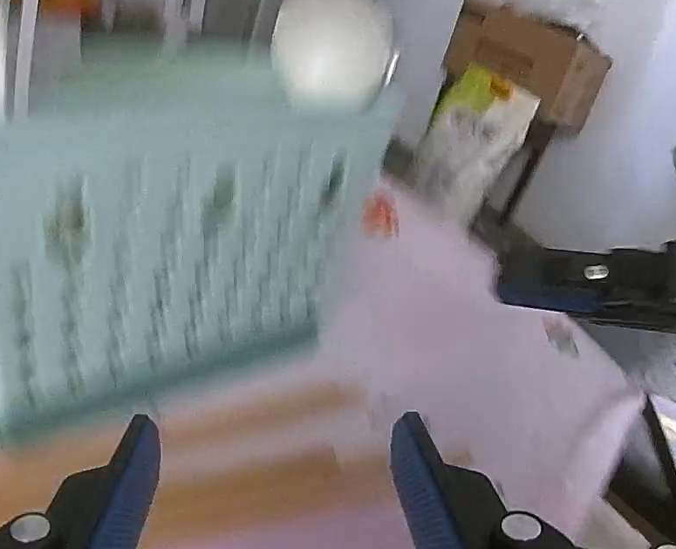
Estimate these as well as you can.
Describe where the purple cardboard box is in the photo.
The cardboard box is brown, at the top right.
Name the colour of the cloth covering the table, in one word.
Pink
If I'm looking through this camera, how far away is the mint utensil basket at x=171, y=229? (Unit: centimeters)
The camera is 18.5 centimeters from the mint utensil basket at x=171, y=229.
The point at x=638, y=453 and the point at x=48, y=305: which of them is farther from the lens?
The point at x=638, y=453 is the farther one.
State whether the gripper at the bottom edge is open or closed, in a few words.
It is open.
In terms of depth, which comes first from the camera: the point at x=634, y=109 or the point at x=273, y=453?
I'd say the point at x=273, y=453.
Depth to the point at x=569, y=183, please. (Unit: centimeters)
176.9 centimeters, roughly.
